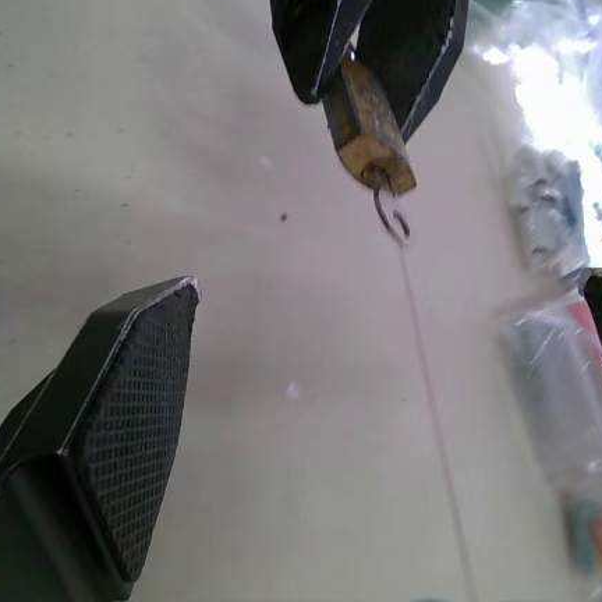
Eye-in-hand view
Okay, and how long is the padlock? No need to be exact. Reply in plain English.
The length of the padlock is about 3 centimetres.

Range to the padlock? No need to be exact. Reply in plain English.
The padlock lies at roughly 11 centimetres from the camera.

